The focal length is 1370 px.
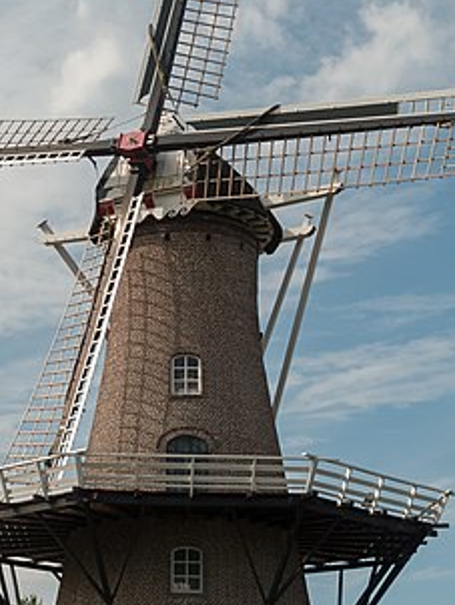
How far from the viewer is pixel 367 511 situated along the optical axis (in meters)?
25.9

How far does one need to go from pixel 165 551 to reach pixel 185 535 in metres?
0.50

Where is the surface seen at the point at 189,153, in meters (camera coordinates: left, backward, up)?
(0.82, -29.22, 3.20)

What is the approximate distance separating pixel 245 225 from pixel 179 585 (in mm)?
7945

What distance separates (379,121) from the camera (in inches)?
1129

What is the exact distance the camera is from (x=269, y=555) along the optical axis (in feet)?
88.7

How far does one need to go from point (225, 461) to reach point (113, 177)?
23.1 feet

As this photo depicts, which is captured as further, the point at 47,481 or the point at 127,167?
the point at 127,167

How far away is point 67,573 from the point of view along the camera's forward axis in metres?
27.6

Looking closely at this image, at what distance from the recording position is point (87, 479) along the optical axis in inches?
993

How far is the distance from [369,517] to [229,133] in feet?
28.7

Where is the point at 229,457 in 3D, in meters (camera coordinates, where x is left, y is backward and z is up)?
(-0.03, -25.05, -2.84)

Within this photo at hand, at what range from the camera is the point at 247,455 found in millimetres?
25974

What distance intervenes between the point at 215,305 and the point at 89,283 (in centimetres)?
294

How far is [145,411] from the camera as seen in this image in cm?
2757

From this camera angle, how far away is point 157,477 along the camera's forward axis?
25069 millimetres

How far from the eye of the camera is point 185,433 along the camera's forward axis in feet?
89.5

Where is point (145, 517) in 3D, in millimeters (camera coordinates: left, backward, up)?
(1598, -26521, -4185)

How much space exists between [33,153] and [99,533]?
9.01m
